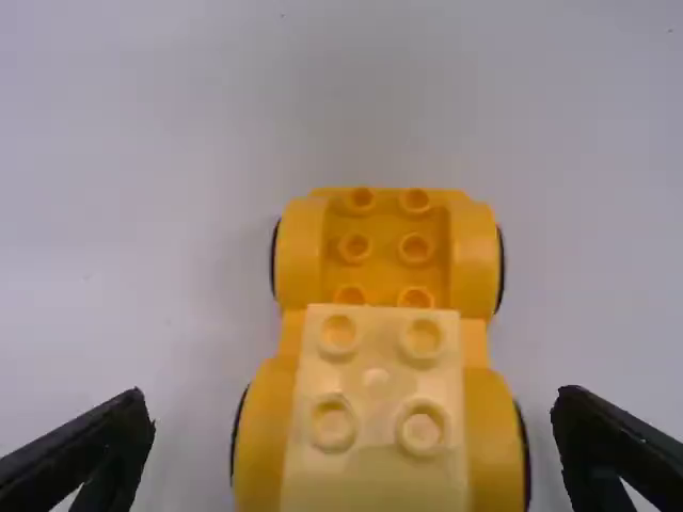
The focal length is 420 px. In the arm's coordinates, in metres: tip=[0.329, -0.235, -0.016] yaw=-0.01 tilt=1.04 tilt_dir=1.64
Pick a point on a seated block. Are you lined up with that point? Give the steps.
Seated block: at (376, 416)
Spot straight below the gripper: (352, 411)
Offset right in the image ≈ 0.007 m
Offset up in the image ≈ -0.005 m
Image right, in the arm's axes = (cos(yaw), sin(yaw)) = (cos(-0.01), sin(-0.01)) = (1.000, -0.010)
Image up, in the arm's axes = (-sin(yaw), cos(yaw)) = (0.010, 1.000)
Move = offset right × image right + offset up × image up = 0.007 × (1.000, -0.010) + (-0.005) × (0.010, 1.000) = (0.007, -0.005) m
Goal = tip + move = (0.329, -0.235) + (0.007, -0.005) = (0.336, -0.240) m
Distance to move = √(0.007² + (-0.005)²) = 0.009 m
Lined up (within 0.02 m)? 0.009 < 0.02, so yes
